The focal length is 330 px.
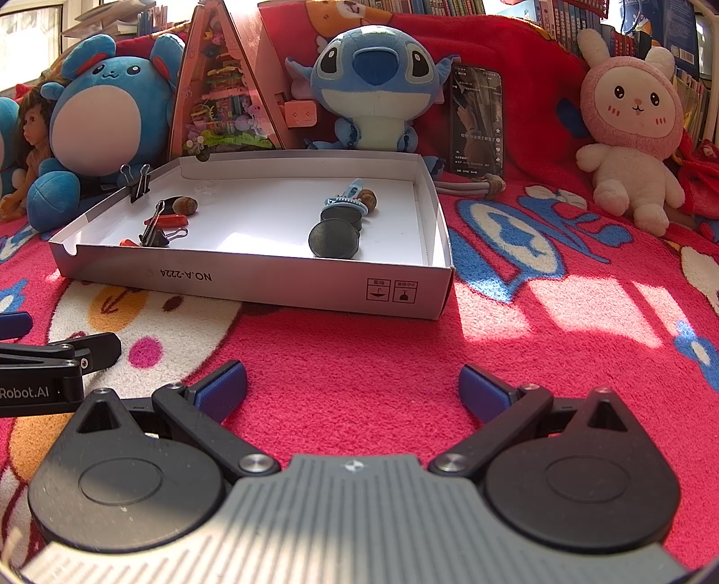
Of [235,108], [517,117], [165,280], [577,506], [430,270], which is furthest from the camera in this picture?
[517,117]

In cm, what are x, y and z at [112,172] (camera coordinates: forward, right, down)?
(34.4, -32.5, -15.2)

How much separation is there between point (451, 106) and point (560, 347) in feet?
1.125

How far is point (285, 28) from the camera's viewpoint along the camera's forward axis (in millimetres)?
361

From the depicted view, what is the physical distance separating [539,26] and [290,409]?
1.838ft

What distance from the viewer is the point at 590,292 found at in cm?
20.2

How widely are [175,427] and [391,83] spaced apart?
34.5 centimetres

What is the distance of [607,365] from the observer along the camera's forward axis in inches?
5.84

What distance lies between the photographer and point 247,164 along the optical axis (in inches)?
14.04

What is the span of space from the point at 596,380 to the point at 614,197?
11.49 inches

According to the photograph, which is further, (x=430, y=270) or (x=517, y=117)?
(x=517, y=117)

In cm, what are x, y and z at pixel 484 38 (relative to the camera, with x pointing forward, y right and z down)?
(34.7, 18.0, -34.5)

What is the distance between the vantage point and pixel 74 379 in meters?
0.092

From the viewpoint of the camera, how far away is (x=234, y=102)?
1.111ft

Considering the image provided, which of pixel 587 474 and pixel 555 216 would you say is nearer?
pixel 587 474

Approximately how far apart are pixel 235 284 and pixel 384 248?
110mm

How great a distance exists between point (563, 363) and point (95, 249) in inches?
11.71

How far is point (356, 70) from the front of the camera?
295 mm

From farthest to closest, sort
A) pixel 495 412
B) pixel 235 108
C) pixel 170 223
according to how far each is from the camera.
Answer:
pixel 235 108 → pixel 170 223 → pixel 495 412

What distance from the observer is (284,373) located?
15.2 centimetres

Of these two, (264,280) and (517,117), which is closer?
(264,280)

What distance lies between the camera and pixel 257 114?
333mm

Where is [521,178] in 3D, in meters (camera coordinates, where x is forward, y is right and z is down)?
(0.402, 0.227, -0.147)
